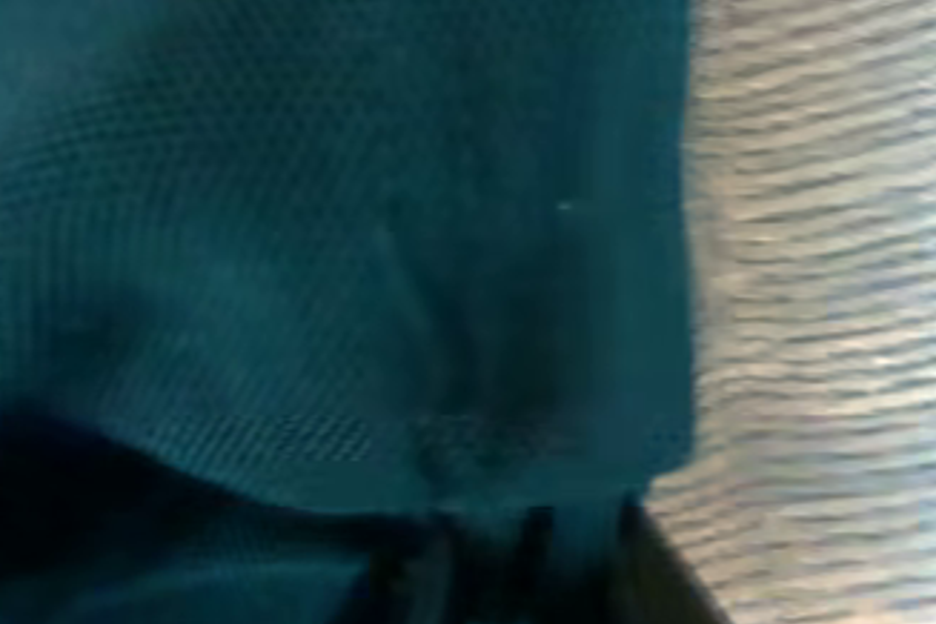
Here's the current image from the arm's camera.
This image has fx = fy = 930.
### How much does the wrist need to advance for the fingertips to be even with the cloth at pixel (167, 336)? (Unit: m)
0.009

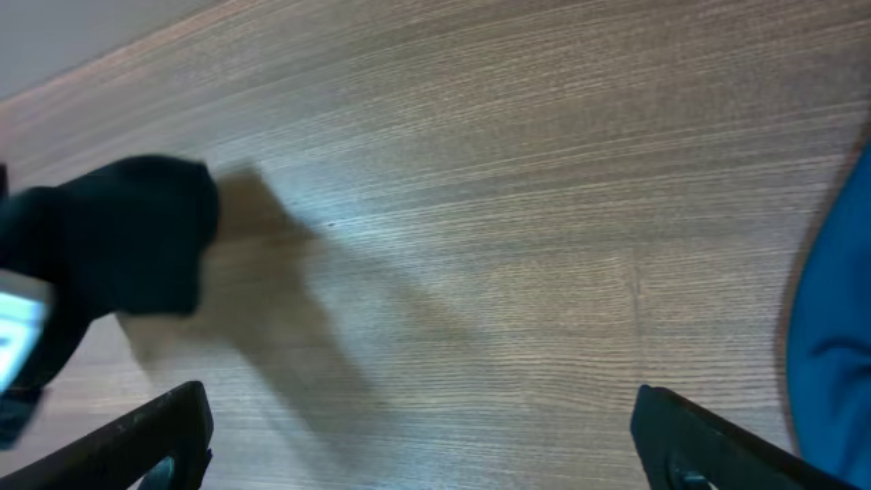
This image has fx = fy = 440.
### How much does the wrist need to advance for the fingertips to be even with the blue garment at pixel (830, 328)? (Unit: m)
0.124

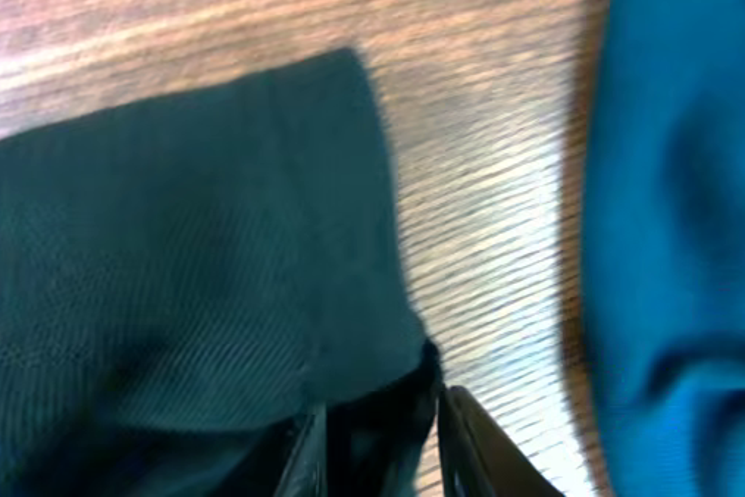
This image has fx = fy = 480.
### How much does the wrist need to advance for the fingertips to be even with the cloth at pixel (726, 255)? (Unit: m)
0.020

